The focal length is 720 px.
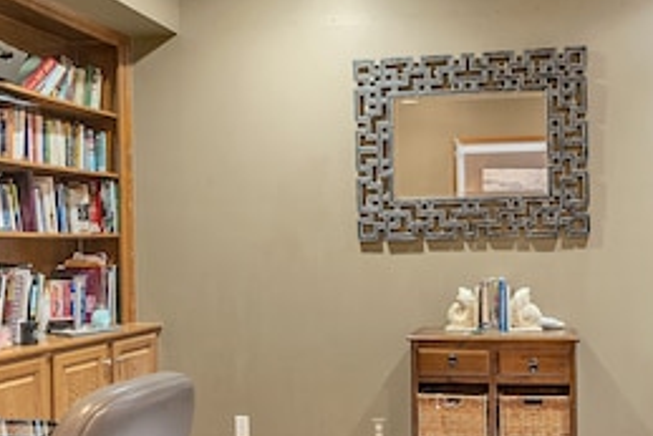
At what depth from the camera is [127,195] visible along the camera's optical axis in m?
3.94

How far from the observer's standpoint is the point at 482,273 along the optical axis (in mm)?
3380

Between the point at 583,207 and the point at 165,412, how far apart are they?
239 cm

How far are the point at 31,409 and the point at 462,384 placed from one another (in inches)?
68.4

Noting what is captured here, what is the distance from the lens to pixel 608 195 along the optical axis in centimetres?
321

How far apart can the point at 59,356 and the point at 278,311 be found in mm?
1027

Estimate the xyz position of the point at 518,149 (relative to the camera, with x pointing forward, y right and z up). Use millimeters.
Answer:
(3325, 924, 318)

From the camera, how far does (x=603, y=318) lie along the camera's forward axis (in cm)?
320

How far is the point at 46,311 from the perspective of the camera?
3.37m

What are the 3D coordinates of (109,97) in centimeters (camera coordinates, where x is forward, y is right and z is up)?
(401, -108, 61)

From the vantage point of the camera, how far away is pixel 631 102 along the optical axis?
3.21 meters

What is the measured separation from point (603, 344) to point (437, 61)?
156 cm

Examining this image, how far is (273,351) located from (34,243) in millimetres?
1236

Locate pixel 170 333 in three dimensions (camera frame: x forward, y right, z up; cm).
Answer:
(391, -78, -62)

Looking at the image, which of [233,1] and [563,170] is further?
[233,1]

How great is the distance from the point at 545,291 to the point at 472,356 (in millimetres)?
566

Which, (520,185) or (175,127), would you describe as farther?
(175,127)

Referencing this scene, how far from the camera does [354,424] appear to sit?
3.54 m

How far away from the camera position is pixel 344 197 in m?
3.61

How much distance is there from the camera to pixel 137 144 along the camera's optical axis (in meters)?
3.98
